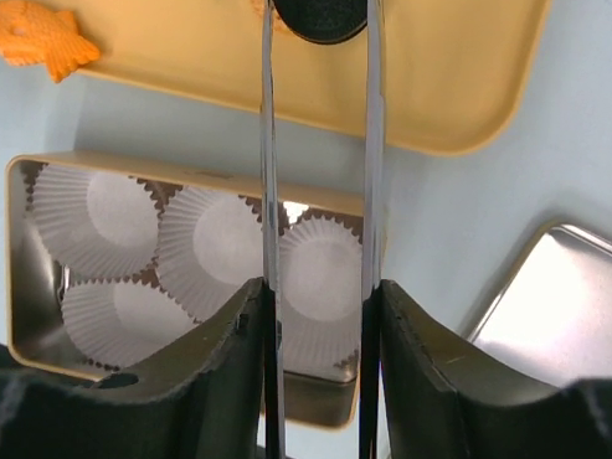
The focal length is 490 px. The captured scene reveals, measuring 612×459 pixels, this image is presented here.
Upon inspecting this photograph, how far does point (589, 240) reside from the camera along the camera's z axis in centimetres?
24.3

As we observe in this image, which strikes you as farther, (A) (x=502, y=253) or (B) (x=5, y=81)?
(B) (x=5, y=81)

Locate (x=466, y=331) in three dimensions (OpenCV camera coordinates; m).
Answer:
(0.090, 0.058, 0.269)

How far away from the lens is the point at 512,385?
0.07 metres

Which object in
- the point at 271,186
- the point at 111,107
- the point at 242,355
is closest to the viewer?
the point at 242,355

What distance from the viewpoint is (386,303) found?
12.2 centimetres

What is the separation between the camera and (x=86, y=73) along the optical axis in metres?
0.26

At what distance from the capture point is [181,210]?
0.26 m

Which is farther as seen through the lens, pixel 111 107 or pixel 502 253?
pixel 111 107

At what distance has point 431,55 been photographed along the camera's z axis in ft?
0.79

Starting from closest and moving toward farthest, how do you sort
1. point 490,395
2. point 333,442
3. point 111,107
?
point 490,395
point 111,107
point 333,442

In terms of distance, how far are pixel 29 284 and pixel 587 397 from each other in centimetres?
29.2

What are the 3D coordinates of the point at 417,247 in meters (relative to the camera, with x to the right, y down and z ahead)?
(0.061, 0.010, 0.264)

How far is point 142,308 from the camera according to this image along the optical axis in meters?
0.28

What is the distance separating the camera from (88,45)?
0.26 metres

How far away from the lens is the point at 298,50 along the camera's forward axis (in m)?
0.25

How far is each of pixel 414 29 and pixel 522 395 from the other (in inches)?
8.51

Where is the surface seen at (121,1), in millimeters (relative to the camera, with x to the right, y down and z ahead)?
(-99, -122, 263)

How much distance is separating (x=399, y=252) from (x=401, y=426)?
17.6 cm

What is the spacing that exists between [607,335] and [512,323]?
0.168 ft

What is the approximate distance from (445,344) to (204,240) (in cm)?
20.4

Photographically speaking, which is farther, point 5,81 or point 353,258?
point 5,81

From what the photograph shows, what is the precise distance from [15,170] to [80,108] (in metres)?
0.06
